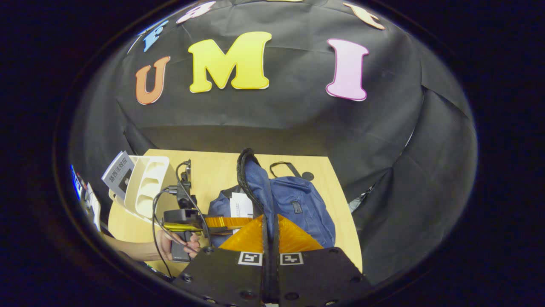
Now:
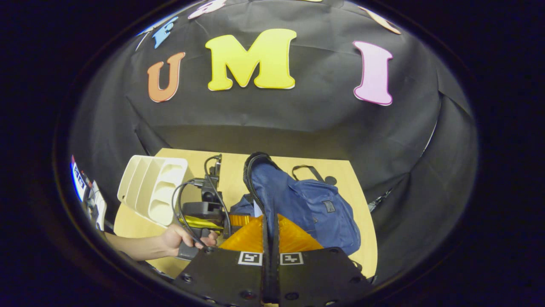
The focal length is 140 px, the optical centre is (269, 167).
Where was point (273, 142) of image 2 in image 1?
[251, 140]
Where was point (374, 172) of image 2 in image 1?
[353, 168]
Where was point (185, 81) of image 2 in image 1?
[170, 84]
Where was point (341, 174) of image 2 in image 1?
[319, 170]
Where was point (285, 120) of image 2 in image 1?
[260, 118]
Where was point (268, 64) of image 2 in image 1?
[243, 66]
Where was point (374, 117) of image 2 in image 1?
[349, 113]
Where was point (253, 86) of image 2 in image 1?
[230, 87]
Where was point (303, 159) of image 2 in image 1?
[280, 156]
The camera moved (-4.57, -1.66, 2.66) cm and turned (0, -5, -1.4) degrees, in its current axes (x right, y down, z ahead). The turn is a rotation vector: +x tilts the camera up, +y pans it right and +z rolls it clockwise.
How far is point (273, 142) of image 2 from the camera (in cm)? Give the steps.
In image 1: (251, 140)
Lens distortion: small
Corrected for the turn = (251, 140) rotated by (0, 5, 1.4) degrees = (264, 140)
Shift in x = 264 − 273 = -9 px, too small to triangulate
Depth ≈ 63.8 cm
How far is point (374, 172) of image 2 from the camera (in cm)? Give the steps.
In image 1: (353, 168)
Lens distortion: too large to triangulate
Depth ≈ 65.5 cm
